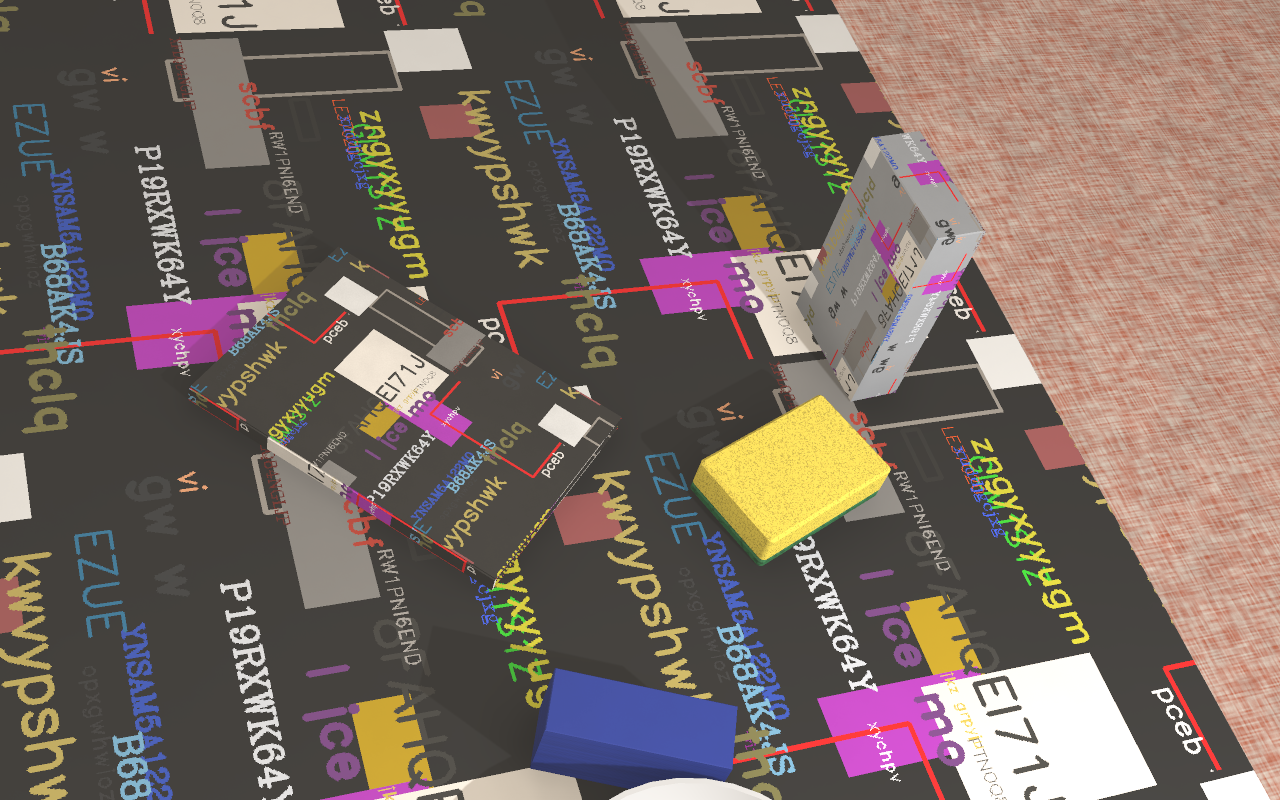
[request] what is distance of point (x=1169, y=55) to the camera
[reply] Around 257.8 centimetres
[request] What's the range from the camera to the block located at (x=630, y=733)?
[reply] Around 88.7 centimetres
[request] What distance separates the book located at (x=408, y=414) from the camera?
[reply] Around 102.8 centimetres
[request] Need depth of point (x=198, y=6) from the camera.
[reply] Around 122.7 centimetres
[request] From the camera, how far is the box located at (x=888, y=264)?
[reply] Around 105.8 centimetres
